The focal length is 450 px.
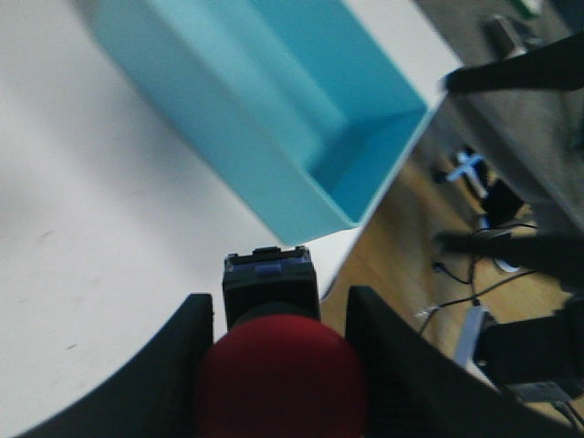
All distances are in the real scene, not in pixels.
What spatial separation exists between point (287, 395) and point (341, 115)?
1.815 feet

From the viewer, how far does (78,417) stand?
2.59 inches

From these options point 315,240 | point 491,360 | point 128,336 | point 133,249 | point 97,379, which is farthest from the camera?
point 491,360

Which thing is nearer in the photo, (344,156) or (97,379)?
(97,379)

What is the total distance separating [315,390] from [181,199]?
0.349m

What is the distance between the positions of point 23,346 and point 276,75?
392 mm

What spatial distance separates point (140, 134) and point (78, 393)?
0.722ft

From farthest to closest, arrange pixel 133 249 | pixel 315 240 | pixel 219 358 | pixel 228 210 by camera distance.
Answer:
pixel 315 240, pixel 228 210, pixel 133 249, pixel 219 358

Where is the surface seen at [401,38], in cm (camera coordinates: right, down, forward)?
(20.5, -30.0, 84.3)

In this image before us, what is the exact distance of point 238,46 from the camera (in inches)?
20.75

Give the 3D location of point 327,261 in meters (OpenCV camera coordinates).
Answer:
(0.038, 0.070, 0.496)

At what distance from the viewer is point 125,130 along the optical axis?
409 millimetres

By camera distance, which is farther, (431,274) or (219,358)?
(431,274)

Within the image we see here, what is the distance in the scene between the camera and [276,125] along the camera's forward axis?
53.2 centimetres

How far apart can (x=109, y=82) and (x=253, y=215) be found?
18.4 cm

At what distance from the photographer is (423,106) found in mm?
562

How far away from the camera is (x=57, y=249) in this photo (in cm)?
34.5

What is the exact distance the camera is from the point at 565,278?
0.184 metres

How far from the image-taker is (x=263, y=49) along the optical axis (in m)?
0.554

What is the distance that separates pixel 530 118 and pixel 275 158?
36.84 inches

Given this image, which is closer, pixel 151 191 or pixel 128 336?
pixel 128 336

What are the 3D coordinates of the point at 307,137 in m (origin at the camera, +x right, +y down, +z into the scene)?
(0.019, -0.077, 0.560)

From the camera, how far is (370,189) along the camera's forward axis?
0.469 metres
